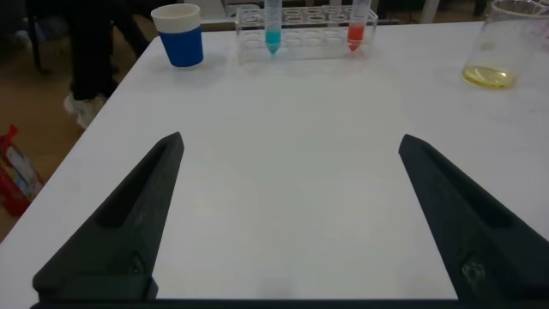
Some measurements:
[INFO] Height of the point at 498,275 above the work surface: 0.155 metres
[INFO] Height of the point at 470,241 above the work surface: 0.153 metres
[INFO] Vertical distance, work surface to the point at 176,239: 0.000 metres
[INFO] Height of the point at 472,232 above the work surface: 0.156 metres
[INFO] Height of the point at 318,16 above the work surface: 0.060 metres
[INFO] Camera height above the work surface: 0.232 metres
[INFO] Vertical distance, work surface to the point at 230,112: 0.000 metres
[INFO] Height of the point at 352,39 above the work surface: 0.035 metres
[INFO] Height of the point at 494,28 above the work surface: 0.087 metres
